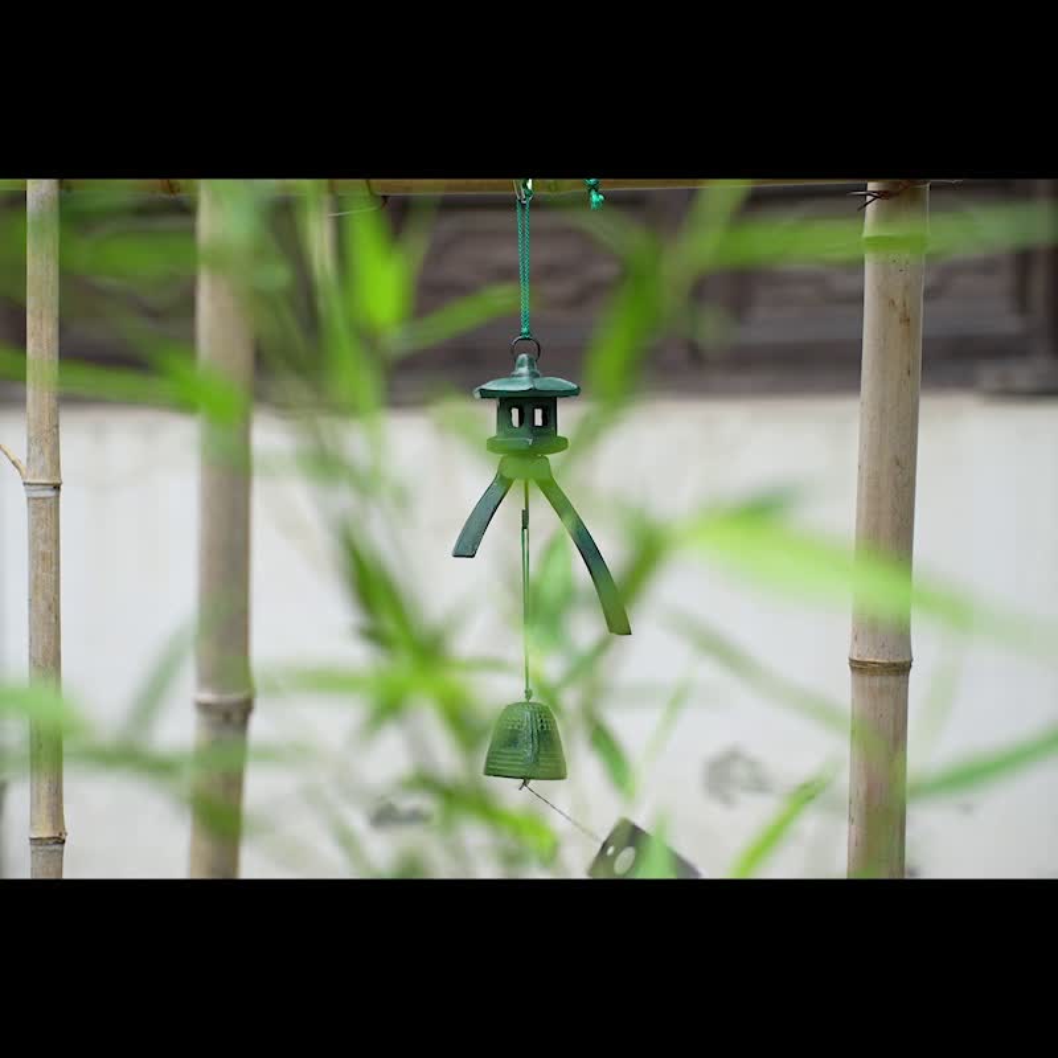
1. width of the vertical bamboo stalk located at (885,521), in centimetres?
Roughly 3.2 cm
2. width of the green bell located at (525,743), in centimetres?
Roughly 4.6 cm
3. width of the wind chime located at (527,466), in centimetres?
Roughly 8.6 cm
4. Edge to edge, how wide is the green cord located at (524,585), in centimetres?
Roughly 0.3 cm
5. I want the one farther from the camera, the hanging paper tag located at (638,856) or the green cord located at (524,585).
The hanging paper tag
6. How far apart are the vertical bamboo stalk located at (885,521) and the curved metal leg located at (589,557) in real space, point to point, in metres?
Roughly 0.211 m
